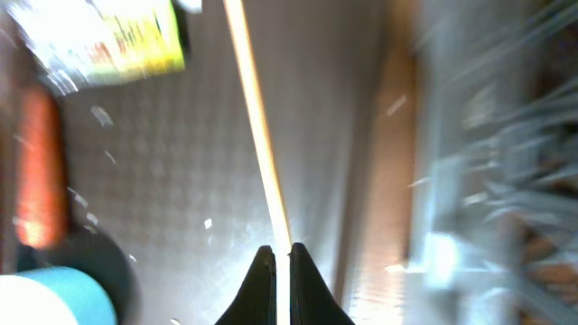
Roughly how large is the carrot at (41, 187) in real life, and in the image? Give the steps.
Physical size ≈ 14.0 cm
Edge pixels: (41, 88), (41, 247)
Size in pixels = 247 − 88 = 159 px
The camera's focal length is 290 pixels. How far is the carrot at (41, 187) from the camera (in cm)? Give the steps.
Distance = focal length × physical size ÷ size in pixels = 290 × 14.0 ÷ 159 = 25.5 cm
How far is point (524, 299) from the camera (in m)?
0.197
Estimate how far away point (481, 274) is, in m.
0.201
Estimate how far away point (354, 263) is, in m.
0.221
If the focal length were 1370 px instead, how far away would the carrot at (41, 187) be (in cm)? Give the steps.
Distance = focal length × physical size ÷ size in pixels = 1370 × 14.0 ÷ 159 = 120.6 cm
